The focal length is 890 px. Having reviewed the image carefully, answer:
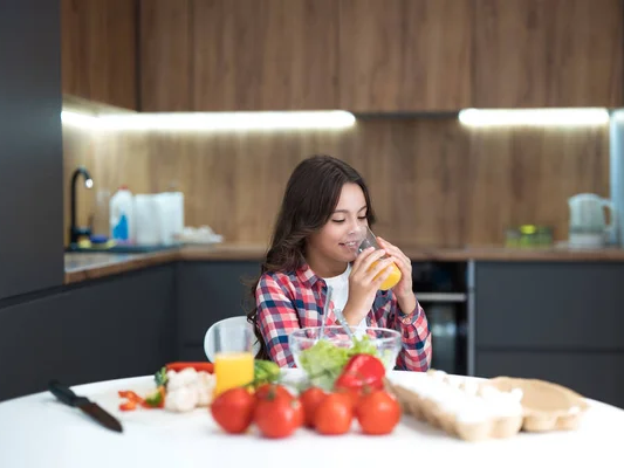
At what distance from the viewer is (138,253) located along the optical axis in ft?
11.8

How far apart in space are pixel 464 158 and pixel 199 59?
134 cm

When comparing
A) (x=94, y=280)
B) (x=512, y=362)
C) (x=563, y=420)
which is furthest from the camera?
(x=512, y=362)

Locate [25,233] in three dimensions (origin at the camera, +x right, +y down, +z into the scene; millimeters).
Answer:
(-805, -2, 2509)

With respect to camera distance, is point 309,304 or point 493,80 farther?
point 493,80

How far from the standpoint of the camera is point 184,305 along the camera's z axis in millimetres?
3894

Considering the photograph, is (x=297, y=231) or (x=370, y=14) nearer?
(x=297, y=231)

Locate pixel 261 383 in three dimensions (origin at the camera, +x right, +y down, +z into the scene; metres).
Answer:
(-0.07, 0.22, 1.31)

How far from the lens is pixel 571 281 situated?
3692mm

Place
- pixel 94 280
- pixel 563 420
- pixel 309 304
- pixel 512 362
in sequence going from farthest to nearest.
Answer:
pixel 512 362 → pixel 94 280 → pixel 309 304 → pixel 563 420

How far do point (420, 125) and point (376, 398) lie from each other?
327 cm

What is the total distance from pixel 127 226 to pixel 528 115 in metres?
1.94

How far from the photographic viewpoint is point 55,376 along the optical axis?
2.67 m

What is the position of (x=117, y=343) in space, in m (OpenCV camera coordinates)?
(-0.69, 0.39, 3.17)

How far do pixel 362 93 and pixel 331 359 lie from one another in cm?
285

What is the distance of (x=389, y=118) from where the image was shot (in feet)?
14.2

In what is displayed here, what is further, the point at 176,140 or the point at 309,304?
the point at 176,140

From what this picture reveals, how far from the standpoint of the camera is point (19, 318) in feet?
7.99

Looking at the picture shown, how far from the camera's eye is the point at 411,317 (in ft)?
6.44

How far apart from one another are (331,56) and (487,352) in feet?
4.86

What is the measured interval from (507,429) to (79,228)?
306 cm

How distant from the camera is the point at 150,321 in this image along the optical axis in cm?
352

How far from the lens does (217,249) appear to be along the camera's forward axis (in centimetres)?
389
